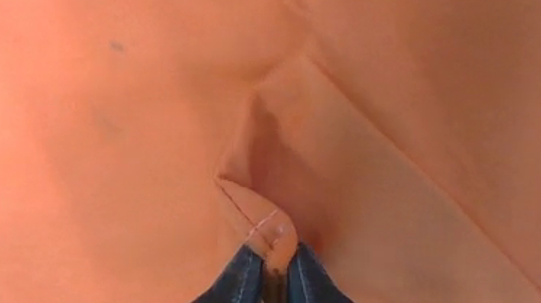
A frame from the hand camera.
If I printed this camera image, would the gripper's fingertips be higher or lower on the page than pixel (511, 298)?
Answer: higher
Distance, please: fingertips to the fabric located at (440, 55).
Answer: 6.4 centimetres
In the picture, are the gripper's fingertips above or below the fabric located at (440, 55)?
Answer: below
